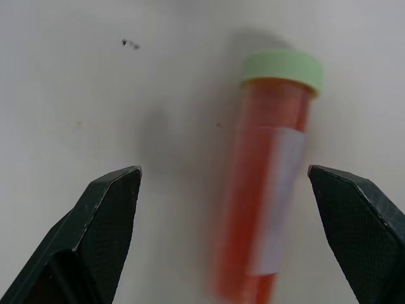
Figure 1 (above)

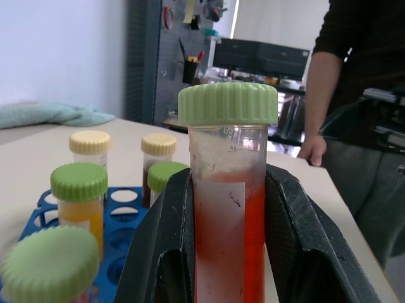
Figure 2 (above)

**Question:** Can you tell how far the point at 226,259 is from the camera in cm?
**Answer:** approx. 8.0 centimetres

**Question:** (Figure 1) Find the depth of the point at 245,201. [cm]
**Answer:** approx. 10.7 centimetres

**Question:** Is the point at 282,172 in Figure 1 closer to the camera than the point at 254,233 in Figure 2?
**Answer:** no

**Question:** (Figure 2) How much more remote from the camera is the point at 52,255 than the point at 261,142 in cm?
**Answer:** approx. 2.6 centimetres

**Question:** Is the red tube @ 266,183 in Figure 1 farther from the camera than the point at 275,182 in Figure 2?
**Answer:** yes

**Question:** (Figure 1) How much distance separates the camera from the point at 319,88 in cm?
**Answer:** approx. 10.7 centimetres

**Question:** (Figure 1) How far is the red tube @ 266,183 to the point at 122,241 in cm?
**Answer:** approx. 6.0 centimetres

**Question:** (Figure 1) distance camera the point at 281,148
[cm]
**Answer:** approx. 10.3 centimetres

